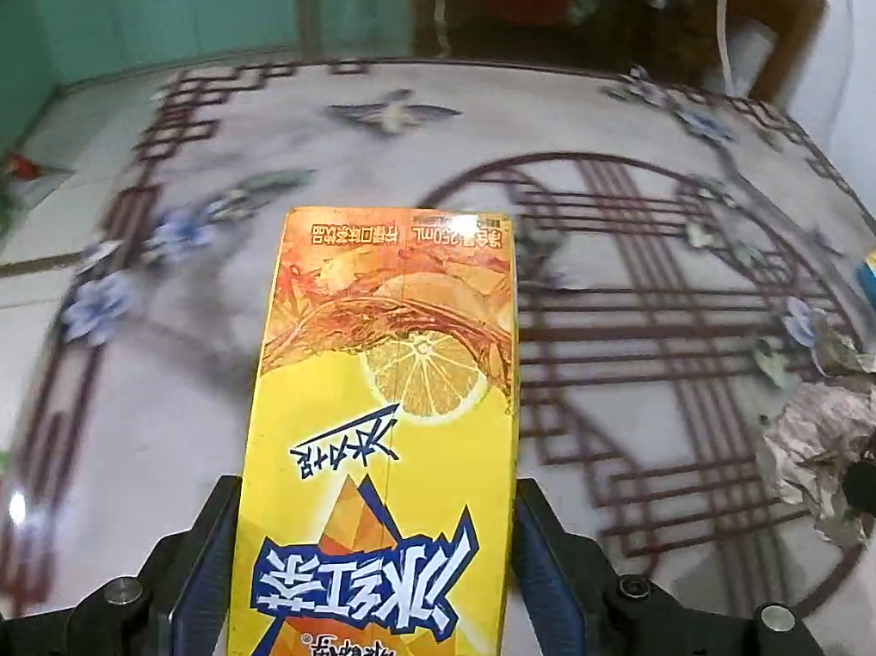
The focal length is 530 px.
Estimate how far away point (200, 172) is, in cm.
43.8
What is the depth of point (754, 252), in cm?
38.2
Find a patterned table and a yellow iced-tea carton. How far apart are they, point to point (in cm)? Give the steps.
Patterned table: at (684, 314), depth ≈ 33.9 cm
Yellow iced-tea carton: at (383, 469), depth ≈ 10.1 cm
Gap in the image plane ≈ 23.0 cm
Depth gap = 33.9 − 10.1 = 23.8 cm
Total distance = √(gap in the image plane² + depth gap²) = √(23.0² + 23.8²) = 33.1 cm
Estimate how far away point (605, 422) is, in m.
0.290
